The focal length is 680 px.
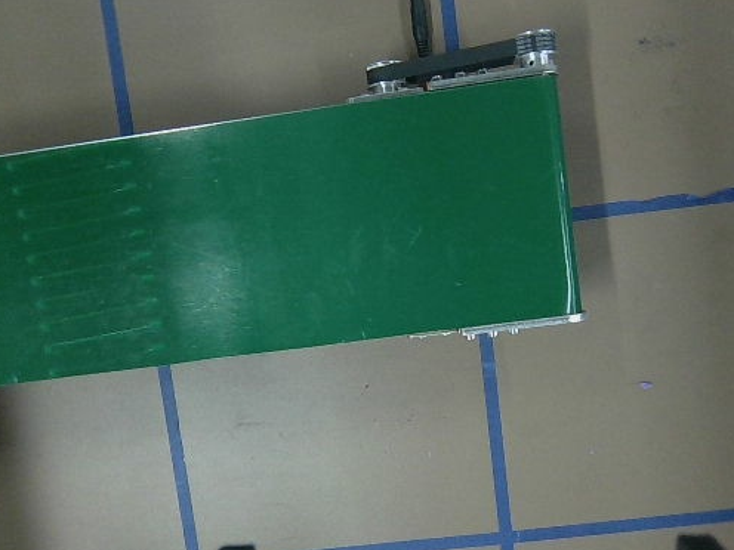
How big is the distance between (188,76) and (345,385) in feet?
0.828

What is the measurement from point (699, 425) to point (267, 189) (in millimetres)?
354

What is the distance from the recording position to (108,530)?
0.542m

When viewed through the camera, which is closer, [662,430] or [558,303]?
[558,303]

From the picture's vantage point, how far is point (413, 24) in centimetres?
48.4

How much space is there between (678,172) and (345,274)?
25.1 cm

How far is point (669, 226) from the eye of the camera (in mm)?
481

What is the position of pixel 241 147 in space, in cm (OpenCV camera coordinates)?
(-7.7, -7.9, 43.4)

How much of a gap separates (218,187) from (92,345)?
132 millimetres

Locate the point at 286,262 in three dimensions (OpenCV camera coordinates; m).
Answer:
(-0.050, -0.008, 0.436)

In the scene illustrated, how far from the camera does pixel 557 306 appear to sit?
42.0 cm

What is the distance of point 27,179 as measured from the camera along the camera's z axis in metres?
0.450

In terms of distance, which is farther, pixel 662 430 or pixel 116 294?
pixel 662 430

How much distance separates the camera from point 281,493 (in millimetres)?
526

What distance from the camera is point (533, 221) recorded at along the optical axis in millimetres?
417

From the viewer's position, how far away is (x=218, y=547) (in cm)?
53.4

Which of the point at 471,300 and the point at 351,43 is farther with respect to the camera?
the point at 351,43

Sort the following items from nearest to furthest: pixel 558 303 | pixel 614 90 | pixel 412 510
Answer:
pixel 558 303 → pixel 614 90 → pixel 412 510

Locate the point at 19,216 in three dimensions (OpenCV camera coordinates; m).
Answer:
(-0.220, -0.037, 0.452)

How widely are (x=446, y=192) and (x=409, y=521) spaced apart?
0.258 meters

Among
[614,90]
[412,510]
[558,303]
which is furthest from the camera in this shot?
[412,510]

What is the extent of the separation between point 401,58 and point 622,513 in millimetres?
375

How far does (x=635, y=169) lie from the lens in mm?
481
